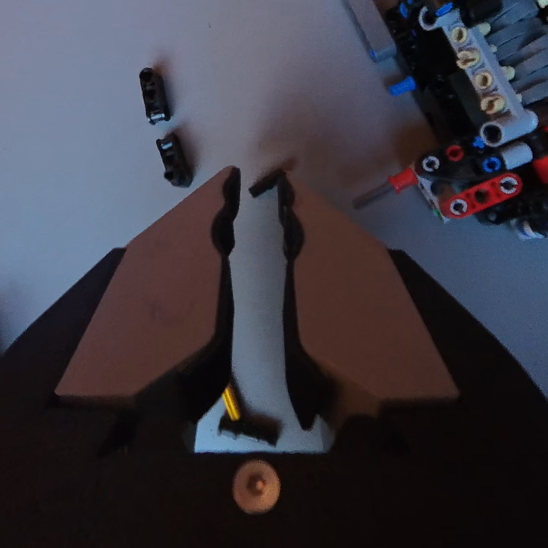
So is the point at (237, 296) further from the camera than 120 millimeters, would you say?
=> Yes
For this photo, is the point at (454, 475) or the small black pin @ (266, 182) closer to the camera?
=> The point at (454, 475)
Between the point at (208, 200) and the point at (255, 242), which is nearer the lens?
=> The point at (208, 200)
